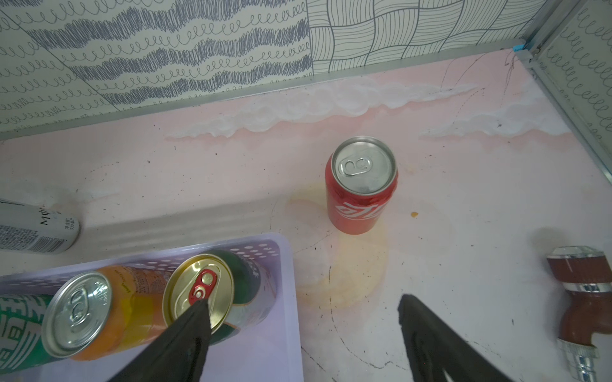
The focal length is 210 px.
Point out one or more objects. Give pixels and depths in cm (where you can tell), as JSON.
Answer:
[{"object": "gold-topped can", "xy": [205, 290], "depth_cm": 15.7}, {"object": "red can", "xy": [361, 188], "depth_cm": 17.6}, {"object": "brown tap fitting", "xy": [579, 290]}]

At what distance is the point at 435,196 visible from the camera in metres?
0.279

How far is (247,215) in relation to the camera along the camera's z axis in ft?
0.995

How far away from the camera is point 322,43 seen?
1.203ft

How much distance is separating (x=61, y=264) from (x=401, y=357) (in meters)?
0.466

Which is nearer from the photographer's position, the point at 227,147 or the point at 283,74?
the point at 227,147

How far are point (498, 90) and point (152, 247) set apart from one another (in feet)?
1.837

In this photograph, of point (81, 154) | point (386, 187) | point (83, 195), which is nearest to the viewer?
point (386, 187)

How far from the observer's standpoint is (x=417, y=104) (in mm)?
340

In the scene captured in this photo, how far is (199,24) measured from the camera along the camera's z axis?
0.325 metres

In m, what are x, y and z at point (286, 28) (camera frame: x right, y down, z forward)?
(-0.027, -0.235, 0.341)

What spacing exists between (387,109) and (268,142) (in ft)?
0.646

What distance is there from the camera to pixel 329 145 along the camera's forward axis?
33.1 cm

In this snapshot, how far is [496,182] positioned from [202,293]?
0.353 meters

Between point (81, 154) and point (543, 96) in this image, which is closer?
point (543, 96)

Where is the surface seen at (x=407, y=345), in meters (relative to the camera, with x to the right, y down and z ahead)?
(0.044, 0.062, 0.090)

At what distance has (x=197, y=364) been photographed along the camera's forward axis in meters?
0.085

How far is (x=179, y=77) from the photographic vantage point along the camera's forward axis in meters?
0.397
